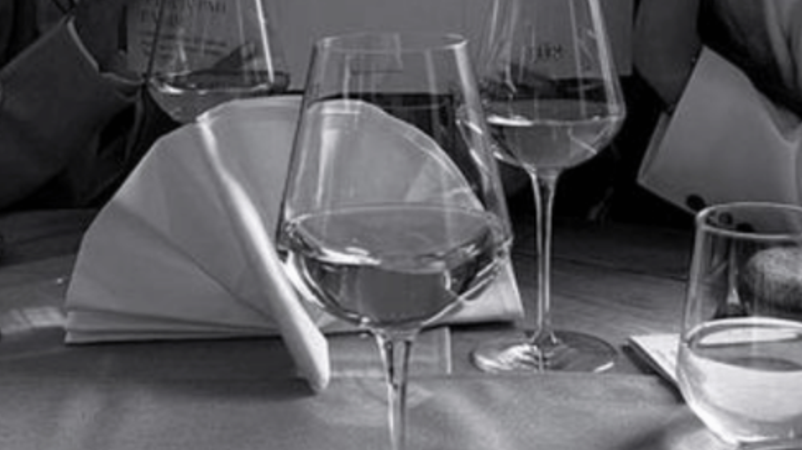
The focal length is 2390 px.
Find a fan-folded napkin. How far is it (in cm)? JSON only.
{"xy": [211, 243], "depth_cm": 129.7}
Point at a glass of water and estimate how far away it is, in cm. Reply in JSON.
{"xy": [765, 324], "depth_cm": 110.1}
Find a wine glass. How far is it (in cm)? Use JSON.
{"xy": [393, 281], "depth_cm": 102.6}
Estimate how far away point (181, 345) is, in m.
1.286
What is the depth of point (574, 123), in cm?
129.6
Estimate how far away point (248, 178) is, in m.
1.324
